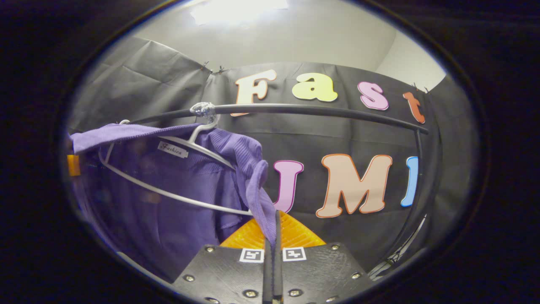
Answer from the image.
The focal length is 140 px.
quick q: point [177, 91] under 100 cm from the cam? Reply YES or NO. YES
Which has more distance from the camera: point [307, 66] or the rail @ [295, 110]? point [307, 66]
Is point [386, 147] in excess of 20 cm from the lens? Reply YES or NO. YES
For my depth test, please say which of point [326, 139] and point [289, 74] is the farther object. point [289, 74]
